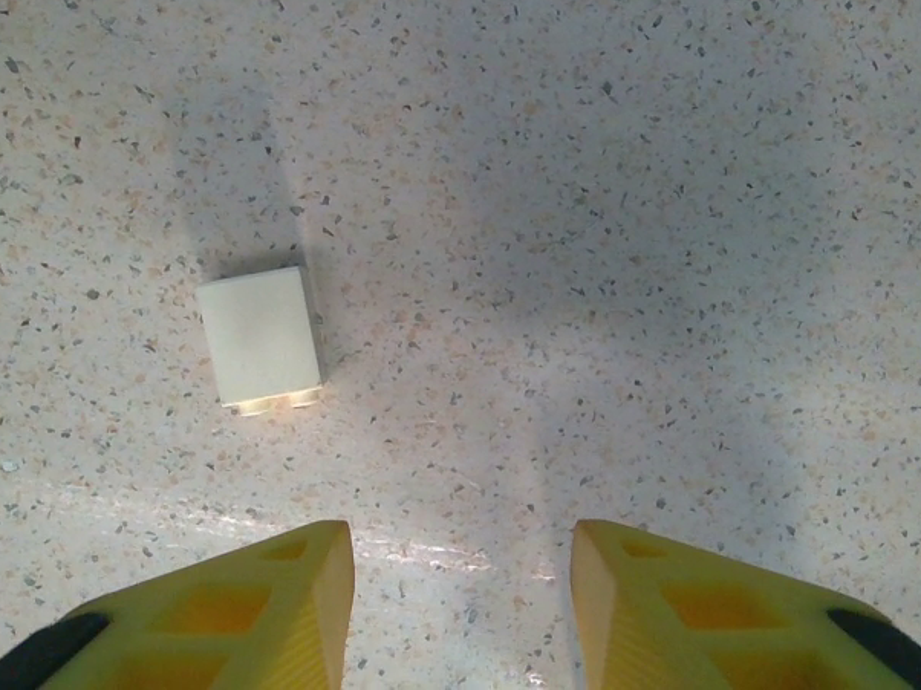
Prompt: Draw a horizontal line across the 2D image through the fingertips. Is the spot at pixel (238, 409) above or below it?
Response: above

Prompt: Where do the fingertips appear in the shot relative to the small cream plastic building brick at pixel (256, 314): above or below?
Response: below

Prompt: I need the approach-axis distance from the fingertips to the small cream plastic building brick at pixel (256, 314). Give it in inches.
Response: 3.8 in

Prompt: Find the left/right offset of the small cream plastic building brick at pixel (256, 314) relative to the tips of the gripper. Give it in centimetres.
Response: left 6.1 cm

